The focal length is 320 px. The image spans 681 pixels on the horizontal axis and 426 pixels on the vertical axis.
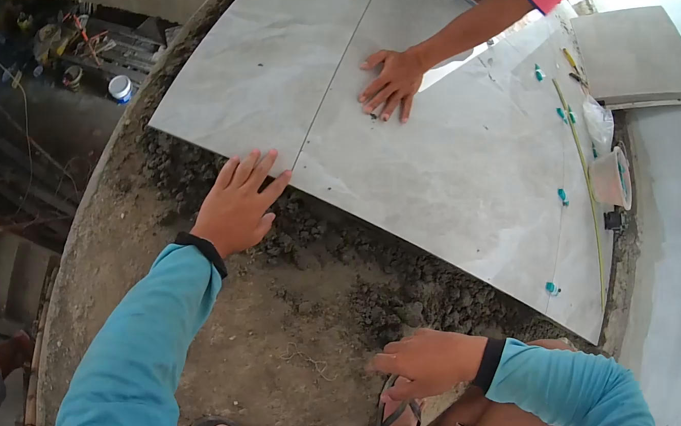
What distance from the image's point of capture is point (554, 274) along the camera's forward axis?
0.76 metres

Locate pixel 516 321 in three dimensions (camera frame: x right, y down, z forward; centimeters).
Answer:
(49.1, 28.1, 72.7)

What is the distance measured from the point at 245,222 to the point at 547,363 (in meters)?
0.42

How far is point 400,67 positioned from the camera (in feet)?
1.85

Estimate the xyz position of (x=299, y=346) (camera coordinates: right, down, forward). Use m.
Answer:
(-0.069, 0.230, 0.504)

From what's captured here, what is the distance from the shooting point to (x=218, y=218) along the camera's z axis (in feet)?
1.24

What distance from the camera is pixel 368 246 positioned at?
0.57 meters

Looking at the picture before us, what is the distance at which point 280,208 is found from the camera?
19.54 inches

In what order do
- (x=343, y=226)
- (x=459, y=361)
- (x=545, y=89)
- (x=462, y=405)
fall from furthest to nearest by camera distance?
1. (x=545, y=89)
2. (x=343, y=226)
3. (x=462, y=405)
4. (x=459, y=361)

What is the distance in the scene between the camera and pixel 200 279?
0.31 metres

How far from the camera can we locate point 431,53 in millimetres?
556

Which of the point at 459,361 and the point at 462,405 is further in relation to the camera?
the point at 462,405

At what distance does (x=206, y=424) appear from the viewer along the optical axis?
1.303ft

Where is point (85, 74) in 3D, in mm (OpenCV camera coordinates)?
(-2981, -1796, 2577)

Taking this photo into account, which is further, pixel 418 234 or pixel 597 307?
pixel 597 307

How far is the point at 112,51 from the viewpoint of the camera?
9.068ft

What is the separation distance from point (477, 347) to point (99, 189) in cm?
58.4

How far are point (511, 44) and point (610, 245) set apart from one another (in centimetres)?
94.0

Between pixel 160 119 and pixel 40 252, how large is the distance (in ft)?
6.72

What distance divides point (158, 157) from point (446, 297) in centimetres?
62.4

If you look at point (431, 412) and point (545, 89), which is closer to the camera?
point (431, 412)

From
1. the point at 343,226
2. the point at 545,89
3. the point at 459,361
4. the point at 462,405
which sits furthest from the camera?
the point at 545,89

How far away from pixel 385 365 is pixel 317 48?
0.53 m
